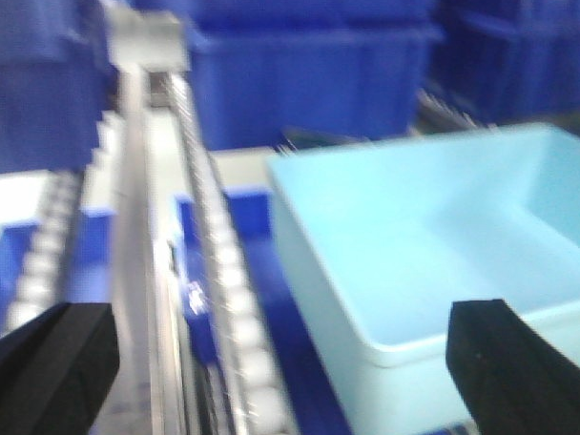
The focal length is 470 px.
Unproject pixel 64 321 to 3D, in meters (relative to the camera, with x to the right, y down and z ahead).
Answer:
(-0.049, 0.023, 0.102)

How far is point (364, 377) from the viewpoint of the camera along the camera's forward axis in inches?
10.86

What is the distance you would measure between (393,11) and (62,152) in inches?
18.64

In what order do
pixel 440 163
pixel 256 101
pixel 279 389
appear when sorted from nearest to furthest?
pixel 279 389, pixel 440 163, pixel 256 101

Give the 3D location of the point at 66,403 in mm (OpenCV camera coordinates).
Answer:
(-42, 35, 89)

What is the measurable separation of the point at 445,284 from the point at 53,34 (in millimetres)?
445

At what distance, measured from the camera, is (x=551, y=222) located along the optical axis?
0.499 meters

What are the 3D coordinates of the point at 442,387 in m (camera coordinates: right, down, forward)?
(0.088, 0.098, 0.281)

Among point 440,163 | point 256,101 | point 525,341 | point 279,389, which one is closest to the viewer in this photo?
point 525,341

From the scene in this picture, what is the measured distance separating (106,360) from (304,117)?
1.977 feet

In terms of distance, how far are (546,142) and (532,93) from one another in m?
0.342

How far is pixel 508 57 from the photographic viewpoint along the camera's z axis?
71.2 centimetres

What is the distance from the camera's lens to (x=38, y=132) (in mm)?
543

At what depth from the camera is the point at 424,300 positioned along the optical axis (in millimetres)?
416

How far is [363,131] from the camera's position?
28.23 inches

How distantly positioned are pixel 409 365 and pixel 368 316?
0.142 meters

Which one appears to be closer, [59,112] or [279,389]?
[279,389]

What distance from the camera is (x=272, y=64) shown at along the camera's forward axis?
2.017 feet

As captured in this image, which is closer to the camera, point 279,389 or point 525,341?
point 525,341

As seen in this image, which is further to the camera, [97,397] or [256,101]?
[256,101]

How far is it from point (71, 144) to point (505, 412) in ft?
1.920

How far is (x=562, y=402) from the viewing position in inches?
3.22

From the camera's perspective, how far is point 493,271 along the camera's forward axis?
0.447 meters
